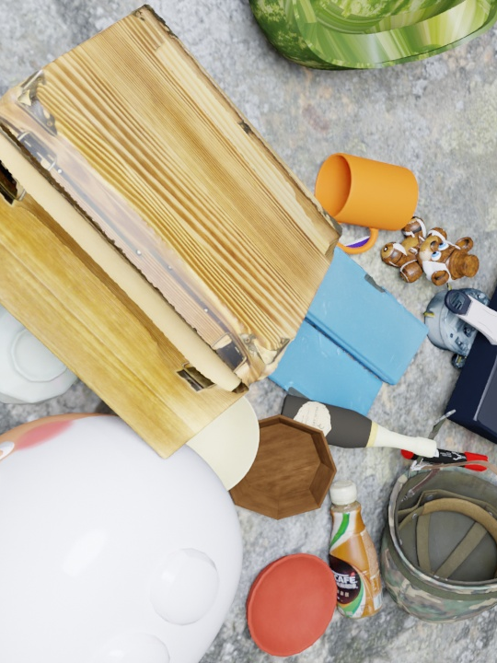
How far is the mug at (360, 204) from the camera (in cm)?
99.4
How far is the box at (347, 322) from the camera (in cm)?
100.2
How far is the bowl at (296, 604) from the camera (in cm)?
99.9
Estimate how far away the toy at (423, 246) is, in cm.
103.9
